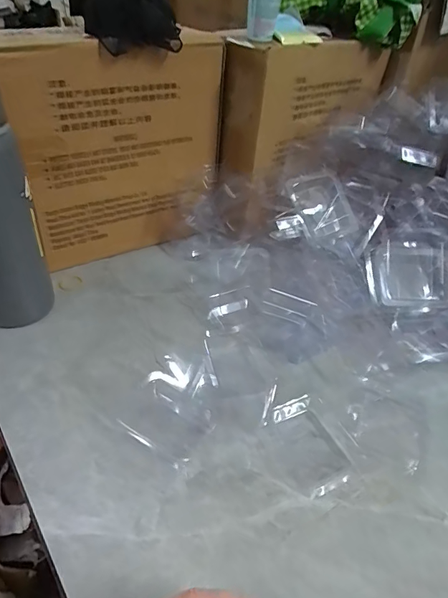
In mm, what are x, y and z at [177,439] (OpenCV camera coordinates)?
(-44, 132, 377)

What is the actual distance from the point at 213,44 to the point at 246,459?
474 mm

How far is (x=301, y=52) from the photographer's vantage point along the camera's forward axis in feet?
1.693

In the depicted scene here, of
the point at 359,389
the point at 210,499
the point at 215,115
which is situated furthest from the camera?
the point at 215,115

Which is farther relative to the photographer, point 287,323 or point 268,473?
point 287,323

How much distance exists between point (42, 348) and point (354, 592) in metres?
0.368

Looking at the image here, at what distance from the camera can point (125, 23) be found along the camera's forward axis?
1.436 ft

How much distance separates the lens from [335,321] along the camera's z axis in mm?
511

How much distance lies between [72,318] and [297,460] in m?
0.305

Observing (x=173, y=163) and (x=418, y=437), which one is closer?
(x=418, y=437)

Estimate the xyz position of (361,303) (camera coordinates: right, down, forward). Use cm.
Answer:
(17.1, 0.6, 51.1)

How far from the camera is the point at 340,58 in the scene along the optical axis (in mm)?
569

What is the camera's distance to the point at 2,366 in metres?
0.420

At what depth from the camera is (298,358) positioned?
0.470m

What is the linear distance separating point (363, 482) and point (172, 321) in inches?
10.58

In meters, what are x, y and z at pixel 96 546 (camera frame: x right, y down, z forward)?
(-0.097, 0.188, 0.303)

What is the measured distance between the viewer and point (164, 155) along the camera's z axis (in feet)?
1.777

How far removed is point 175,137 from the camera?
53.6 centimetres

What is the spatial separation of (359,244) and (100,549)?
462 millimetres

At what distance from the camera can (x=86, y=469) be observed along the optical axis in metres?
0.345

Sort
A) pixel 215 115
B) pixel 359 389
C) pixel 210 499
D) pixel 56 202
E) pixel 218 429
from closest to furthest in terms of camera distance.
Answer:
pixel 210 499 < pixel 218 429 < pixel 359 389 < pixel 56 202 < pixel 215 115

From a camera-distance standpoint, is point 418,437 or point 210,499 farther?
point 418,437

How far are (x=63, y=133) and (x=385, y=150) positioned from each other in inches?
18.13
